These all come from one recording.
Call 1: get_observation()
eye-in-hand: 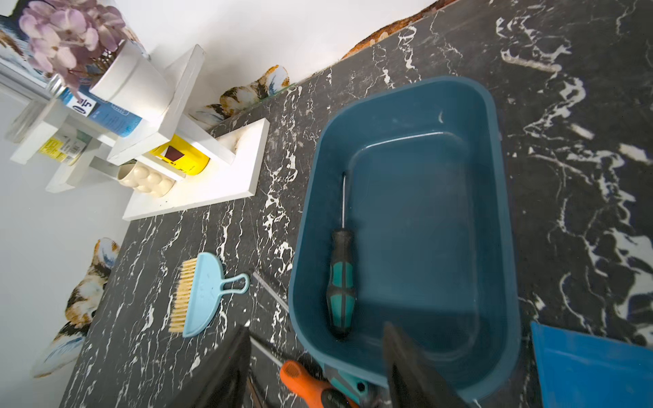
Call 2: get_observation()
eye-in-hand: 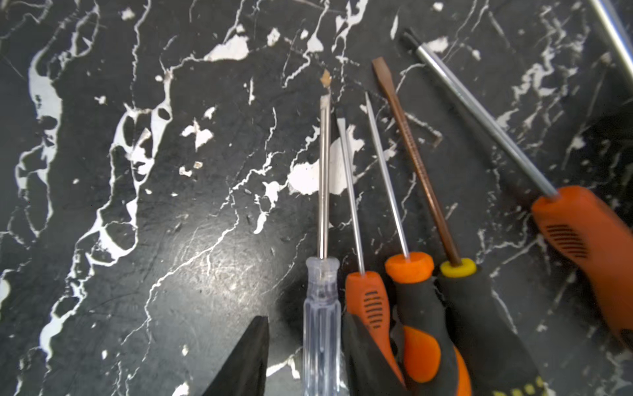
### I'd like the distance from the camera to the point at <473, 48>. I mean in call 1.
The point at <473, 48> sits about 29.0 cm away.

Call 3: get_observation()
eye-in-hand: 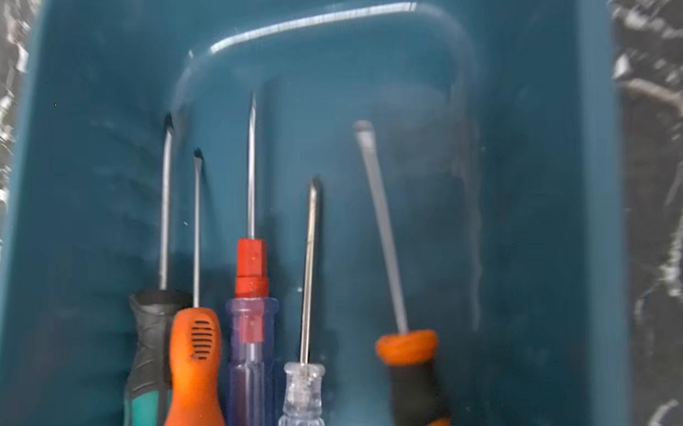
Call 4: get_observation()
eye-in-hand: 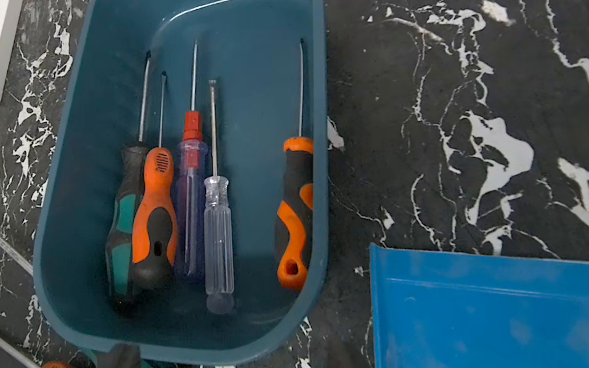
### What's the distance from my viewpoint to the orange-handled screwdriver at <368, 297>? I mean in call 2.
Roughly 9.7 cm from the viewpoint.

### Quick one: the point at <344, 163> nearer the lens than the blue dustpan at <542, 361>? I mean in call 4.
no

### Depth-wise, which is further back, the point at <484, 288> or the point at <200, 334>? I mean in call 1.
The point at <200, 334> lies farther out.

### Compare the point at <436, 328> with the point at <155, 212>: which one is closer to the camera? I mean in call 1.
The nearer one is the point at <436, 328>.

